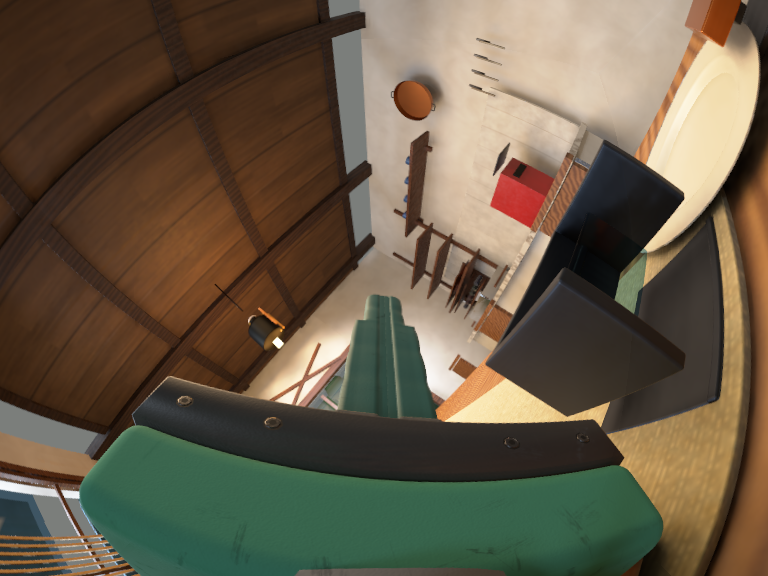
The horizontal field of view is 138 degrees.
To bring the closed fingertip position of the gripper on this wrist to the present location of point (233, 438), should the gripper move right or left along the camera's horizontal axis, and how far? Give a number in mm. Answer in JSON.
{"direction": "left", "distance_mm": 31}

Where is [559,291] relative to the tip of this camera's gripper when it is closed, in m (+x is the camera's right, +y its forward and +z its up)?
(0.077, -0.085, 0.015)

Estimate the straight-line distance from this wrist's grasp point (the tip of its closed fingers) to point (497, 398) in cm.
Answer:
57.6

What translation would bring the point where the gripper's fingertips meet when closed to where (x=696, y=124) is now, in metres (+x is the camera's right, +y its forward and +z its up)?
(0.380, 0.005, 0.214)

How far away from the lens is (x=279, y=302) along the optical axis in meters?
4.214

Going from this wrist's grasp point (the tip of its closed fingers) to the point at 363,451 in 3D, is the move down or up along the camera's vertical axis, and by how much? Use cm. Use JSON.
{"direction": "down", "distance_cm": 1.9}

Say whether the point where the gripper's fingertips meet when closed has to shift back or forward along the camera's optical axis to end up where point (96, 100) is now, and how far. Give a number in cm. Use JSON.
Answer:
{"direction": "forward", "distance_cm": 91.6}

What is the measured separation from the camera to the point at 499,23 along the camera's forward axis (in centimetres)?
180.0

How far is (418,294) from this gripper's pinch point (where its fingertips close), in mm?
5235

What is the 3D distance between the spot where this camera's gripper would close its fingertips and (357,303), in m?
5.149

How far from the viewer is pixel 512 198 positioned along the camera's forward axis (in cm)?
238.8

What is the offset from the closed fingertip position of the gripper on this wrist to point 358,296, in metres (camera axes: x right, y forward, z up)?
(-0.433, 5.192, -0.129)

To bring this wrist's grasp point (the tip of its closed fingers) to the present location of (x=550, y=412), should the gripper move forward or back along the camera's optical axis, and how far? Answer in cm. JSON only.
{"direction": "forward", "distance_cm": 10.8}

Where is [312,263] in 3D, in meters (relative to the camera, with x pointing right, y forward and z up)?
(-1.013, 4.418, 0.347)

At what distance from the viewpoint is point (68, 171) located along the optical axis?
1.161 m

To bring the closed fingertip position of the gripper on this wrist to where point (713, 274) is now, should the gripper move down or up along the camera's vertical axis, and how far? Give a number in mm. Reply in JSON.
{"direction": "up", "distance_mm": 25}

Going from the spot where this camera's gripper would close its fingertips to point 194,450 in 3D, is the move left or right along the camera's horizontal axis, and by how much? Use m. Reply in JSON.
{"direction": "left", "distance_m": 0.038}

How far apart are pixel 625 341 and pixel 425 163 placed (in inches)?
142.90

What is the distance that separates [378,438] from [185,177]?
2.705 meters

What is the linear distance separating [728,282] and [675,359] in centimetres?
8.8
